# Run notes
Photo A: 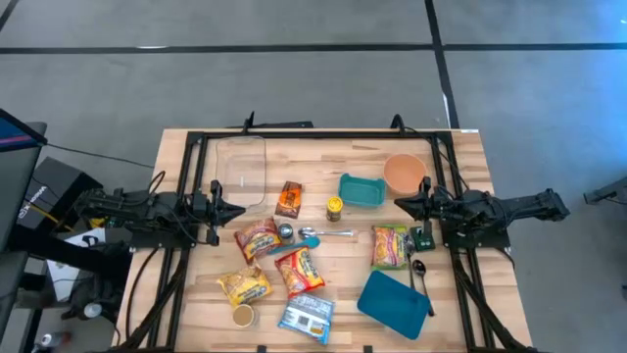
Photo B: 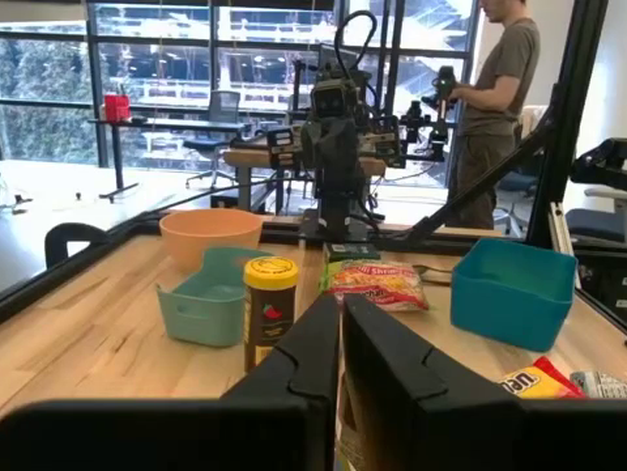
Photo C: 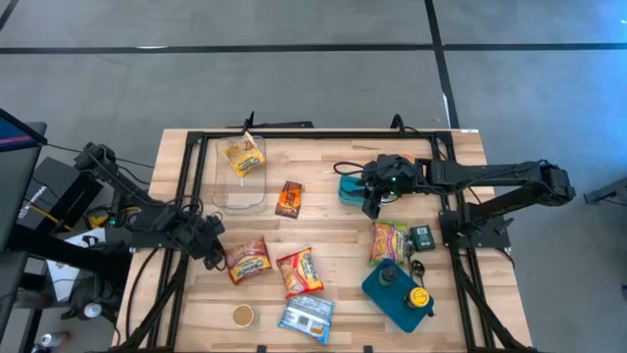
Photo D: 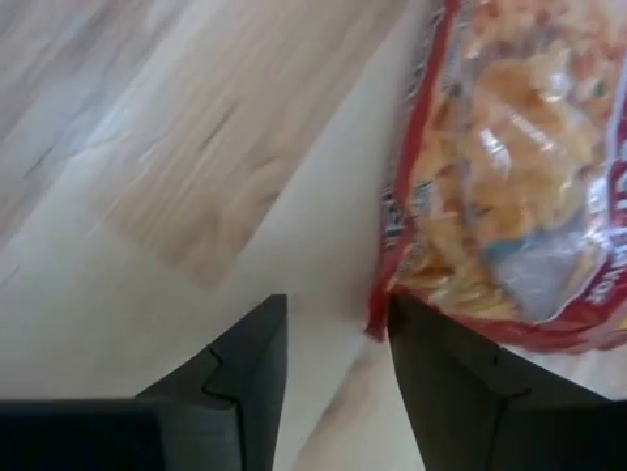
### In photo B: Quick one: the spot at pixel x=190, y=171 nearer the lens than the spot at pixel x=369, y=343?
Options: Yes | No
No

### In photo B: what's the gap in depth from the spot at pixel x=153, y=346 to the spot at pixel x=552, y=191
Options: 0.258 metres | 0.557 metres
0.258 metres

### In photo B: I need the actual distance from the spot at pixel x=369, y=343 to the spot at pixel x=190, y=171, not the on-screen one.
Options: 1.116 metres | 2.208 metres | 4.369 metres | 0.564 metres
4.369 metres

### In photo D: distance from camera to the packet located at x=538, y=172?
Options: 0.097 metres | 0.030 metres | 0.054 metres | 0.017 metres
0.097 metres

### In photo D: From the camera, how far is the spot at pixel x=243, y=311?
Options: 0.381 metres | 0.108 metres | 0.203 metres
0.108 metres

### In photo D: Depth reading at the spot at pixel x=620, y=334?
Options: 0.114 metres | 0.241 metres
0.114 metres

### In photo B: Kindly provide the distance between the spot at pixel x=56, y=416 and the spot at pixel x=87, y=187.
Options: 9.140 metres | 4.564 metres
4.564 metres

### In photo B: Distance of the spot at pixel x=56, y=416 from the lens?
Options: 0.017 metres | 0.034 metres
0.034 metres

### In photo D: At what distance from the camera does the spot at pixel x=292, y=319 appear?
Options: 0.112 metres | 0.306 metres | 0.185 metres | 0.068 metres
0.112 metres

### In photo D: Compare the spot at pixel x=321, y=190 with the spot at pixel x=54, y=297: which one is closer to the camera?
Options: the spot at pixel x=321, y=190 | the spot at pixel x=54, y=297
the spot at pixel x=54, y=297

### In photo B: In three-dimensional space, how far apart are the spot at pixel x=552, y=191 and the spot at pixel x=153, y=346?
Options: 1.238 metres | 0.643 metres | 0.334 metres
0.643 metres

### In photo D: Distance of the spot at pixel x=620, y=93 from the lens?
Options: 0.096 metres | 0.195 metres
0.096 metres

